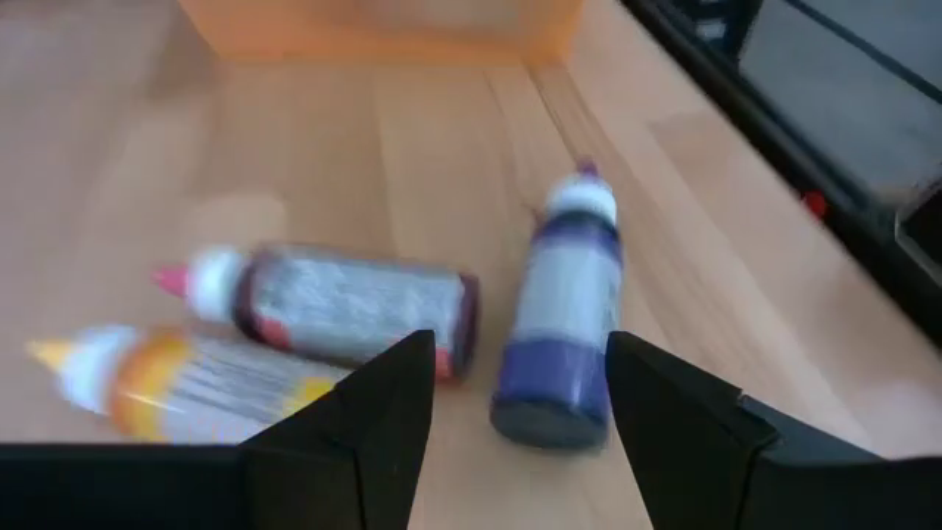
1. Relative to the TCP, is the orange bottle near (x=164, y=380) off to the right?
no
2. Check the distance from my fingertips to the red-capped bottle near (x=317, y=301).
Roughly 0.077 m.
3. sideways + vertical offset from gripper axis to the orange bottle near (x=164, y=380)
0.101 m to the left; 0.022 m down.
